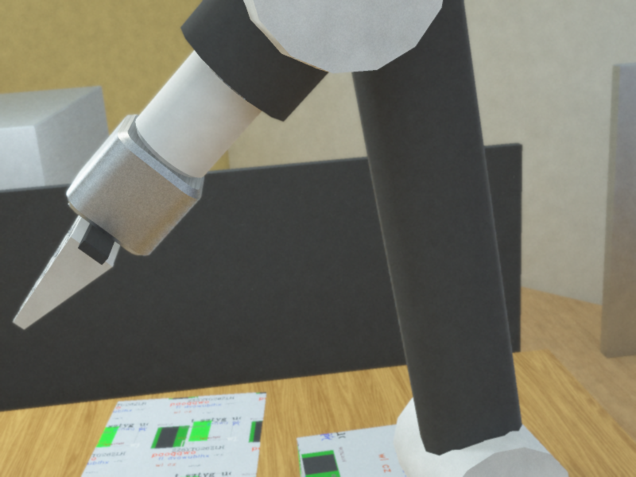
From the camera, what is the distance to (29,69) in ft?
13.236

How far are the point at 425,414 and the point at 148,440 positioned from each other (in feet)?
1.804

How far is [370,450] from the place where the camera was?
810 mm

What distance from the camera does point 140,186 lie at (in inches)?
15.70

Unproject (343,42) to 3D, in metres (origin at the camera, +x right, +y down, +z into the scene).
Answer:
(0.012, -0.090, 0.349)

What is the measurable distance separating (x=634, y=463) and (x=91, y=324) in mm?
800

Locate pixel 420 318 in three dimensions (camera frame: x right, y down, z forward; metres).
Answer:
(0.066, 0.052, 0.491)

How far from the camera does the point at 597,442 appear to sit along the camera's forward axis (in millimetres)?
896

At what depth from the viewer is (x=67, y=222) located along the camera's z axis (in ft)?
3.764

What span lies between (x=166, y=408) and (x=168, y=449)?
106mm

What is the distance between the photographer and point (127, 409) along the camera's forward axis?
3.441 feet

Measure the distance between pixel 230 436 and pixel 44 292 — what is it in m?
0.585

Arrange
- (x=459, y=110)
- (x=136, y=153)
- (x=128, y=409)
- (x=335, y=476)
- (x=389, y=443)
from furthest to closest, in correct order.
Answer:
1. (x=128, y=409)
2. (x=389, y=443)
3. (x=335, y=476)
4. (x=459, y=110)
5. (x=136, y=153)

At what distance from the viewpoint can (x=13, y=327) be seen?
118.5cm

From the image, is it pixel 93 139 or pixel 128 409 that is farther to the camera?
pixel 93 139

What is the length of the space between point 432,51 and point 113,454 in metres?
0.712

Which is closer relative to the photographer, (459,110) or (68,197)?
(68,197)

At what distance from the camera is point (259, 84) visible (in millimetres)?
374

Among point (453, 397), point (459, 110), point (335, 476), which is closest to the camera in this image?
point (459, 110)

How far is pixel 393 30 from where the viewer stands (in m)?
0.353

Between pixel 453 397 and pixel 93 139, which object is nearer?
pixel 453 397

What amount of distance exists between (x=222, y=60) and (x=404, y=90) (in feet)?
0.383

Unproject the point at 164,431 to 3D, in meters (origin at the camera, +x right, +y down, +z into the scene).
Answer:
(-0.199, 0.251, 0.988)
